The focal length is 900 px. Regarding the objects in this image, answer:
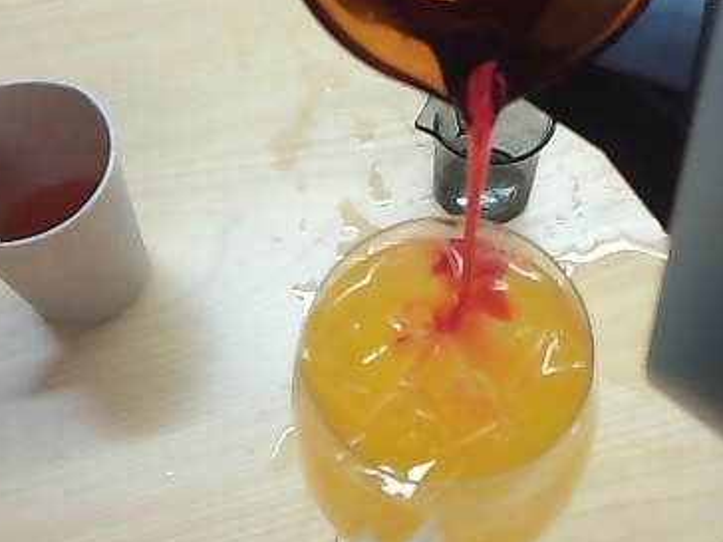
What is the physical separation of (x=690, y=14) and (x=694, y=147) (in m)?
0.114

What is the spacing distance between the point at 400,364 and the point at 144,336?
246mm

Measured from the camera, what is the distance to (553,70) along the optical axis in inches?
5.67

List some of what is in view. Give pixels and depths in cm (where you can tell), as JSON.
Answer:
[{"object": "grenadine", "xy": [475, 175]}, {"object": "goblet", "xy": [445, 376], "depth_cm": 19.6}]

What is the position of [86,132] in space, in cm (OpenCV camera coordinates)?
(-11.2, -5.8, 38.5)

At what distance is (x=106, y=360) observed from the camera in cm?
41.6

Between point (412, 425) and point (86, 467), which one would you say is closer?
point (412, 425)

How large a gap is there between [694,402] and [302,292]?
0.343 m

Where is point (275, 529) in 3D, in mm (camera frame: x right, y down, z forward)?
(-34, 105, 377)

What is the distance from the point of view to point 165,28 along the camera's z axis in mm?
508

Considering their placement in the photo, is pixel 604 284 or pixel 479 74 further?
pixel 604 284

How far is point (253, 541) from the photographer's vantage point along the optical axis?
376 millimetres

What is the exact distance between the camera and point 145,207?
453mm

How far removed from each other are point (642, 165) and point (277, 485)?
10.58 inches

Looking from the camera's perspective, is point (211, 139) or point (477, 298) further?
point (211, 139)

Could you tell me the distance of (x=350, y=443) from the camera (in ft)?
0.633

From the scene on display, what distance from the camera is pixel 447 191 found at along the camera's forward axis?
43.3 centimetres

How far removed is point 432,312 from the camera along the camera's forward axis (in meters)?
0.202
